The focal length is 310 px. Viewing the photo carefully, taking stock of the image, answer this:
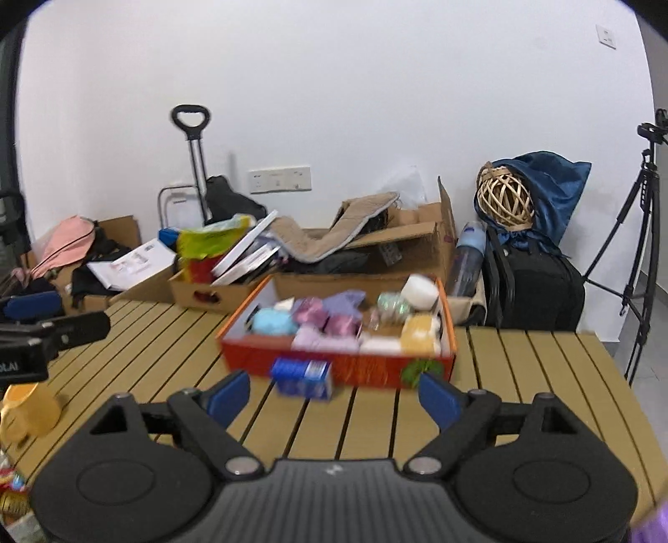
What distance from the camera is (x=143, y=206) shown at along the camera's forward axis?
125.5 centimetres

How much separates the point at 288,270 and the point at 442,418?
562 mm

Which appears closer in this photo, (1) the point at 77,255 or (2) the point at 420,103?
(2) the point at 420,103

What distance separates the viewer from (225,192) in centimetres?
91.8

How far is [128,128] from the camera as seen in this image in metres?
1.07

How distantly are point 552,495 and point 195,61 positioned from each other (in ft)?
4.75

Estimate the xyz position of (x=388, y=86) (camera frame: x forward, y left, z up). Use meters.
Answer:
(0.818, -0.171, 0.695)

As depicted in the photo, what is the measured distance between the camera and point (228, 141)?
103.3 centimetres

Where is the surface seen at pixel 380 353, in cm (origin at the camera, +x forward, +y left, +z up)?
(36.9, -5.5, -6.1)

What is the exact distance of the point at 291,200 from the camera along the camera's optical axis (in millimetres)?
1094

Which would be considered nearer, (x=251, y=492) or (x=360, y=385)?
(x=251, y=492)

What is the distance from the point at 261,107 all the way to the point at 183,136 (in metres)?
0.39

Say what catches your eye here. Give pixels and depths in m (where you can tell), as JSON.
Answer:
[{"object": "yellow plush", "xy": [420, 334], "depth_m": 0.411}, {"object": "orange-red box", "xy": [259, 353], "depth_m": 0.405}, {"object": "yellow cup", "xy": [27, 412]}, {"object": "small blue carton", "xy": [303, 376], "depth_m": 0.372}, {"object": "table", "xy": [522, 376], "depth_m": 0.395}, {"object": "black suitcase", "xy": [539, 288], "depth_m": 0.624}]

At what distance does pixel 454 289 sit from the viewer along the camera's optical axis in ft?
2.01

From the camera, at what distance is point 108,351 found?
508 millimetres

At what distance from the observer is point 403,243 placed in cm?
68.5

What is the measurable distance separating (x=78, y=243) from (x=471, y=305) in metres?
1.68
